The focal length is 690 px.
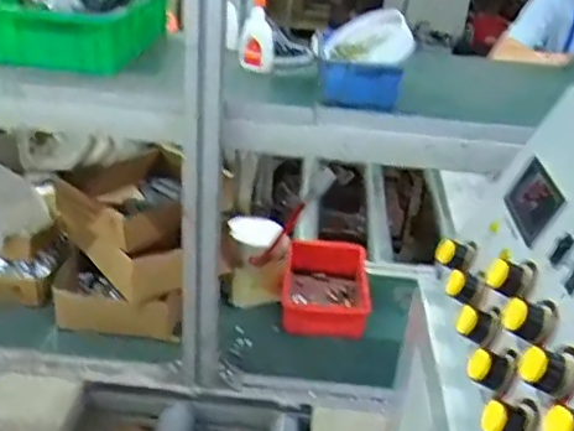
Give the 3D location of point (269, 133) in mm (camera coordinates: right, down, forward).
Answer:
(-21, -95, 796)

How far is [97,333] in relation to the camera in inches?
39.45

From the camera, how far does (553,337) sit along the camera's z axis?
406 mm

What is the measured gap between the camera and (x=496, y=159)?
30.67 inches

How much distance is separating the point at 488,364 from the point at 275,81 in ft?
1.745

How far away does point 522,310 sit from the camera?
1.354 ft

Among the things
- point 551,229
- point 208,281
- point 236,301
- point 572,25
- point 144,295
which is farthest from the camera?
point 572,25

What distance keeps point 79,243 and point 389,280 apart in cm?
51.1

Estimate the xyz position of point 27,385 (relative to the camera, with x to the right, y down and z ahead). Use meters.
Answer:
(-0.335, 0.220, 0.889)

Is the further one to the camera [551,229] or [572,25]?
[572,25]

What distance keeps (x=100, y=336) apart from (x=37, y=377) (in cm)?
10.5

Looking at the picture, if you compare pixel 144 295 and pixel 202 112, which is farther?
pixel 144 295

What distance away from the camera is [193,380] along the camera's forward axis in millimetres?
907

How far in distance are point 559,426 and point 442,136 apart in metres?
0.470

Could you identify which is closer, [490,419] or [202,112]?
[490,419]

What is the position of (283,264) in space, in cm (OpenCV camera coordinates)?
(-0.5, 7.6, 107.9)

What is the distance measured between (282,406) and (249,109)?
16.05 inches

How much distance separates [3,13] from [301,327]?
585 millimetres

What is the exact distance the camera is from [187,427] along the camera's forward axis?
35.28 inches

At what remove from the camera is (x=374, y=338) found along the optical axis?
1080 millimetres

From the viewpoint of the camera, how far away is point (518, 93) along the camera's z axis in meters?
0.893

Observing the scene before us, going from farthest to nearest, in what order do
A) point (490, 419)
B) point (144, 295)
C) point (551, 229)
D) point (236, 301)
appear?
point (236, 301)
point (144, 295)
point (551, 229)
point (490, 419)

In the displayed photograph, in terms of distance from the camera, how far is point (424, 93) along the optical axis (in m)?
0.957
